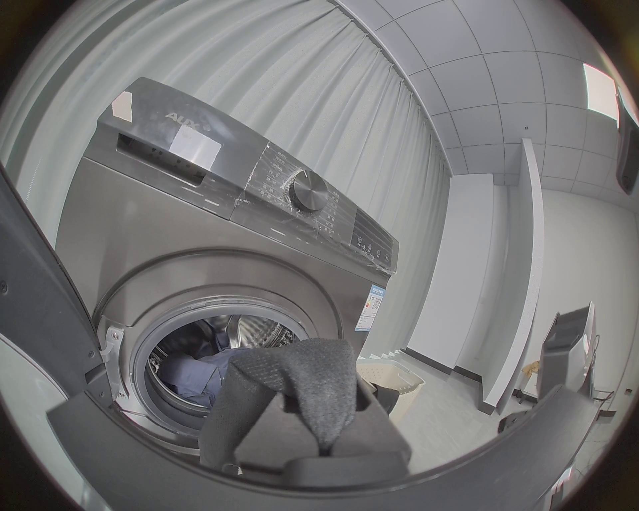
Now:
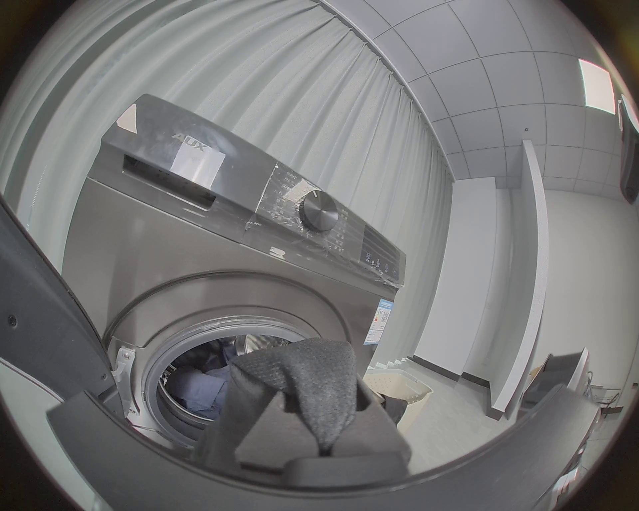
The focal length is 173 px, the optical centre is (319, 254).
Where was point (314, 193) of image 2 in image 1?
[304, 173]
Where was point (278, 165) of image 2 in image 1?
[269, 145]
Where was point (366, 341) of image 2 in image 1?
[358, 328]
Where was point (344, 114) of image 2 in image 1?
[342, 103]
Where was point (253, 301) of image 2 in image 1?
[242, 281]
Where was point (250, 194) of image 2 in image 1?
[241, 172]
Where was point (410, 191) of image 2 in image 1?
[407, 183]
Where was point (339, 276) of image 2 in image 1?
[330, 259]
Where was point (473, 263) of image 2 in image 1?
[468, 258]
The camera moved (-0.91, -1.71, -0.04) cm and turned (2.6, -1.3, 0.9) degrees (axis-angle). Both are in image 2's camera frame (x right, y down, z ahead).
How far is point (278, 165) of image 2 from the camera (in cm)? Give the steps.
In image 1: (269, 145)
Lens distortion: too large to triangulate
Depth ≈ 21.9 cm
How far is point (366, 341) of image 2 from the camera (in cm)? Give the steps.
In image 1: (358, 328)
Lens distortion: too large to triangulate
Depth ≈ 36.8 cm
